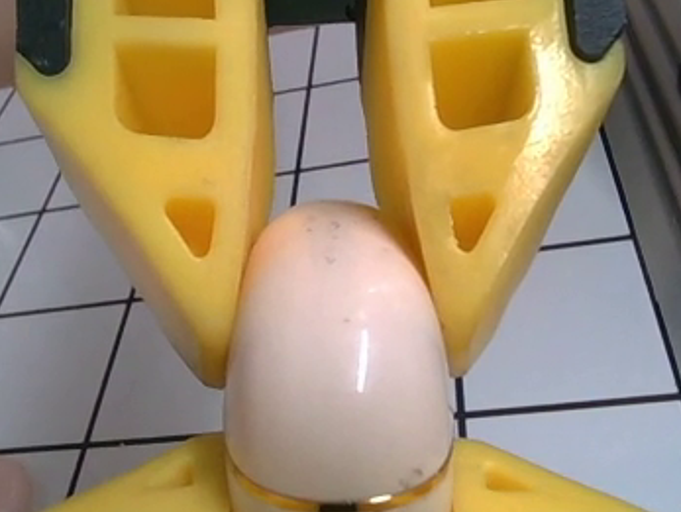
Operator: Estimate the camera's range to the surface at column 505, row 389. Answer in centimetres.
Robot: Around 38.0 centimetres.
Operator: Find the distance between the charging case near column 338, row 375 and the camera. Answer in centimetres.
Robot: The charging case near column 338, row 375 sits about 6.8 centimetres away.
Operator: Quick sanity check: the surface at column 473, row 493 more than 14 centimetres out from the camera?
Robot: no
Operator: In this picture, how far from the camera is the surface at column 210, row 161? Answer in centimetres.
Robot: Roughly 8.0 centimetres from the viewpoint.
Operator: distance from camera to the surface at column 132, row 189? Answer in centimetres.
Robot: Its depth is about 8.0 centimetres.
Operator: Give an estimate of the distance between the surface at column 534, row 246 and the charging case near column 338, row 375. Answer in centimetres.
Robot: Roughly 3.2 centimetres.
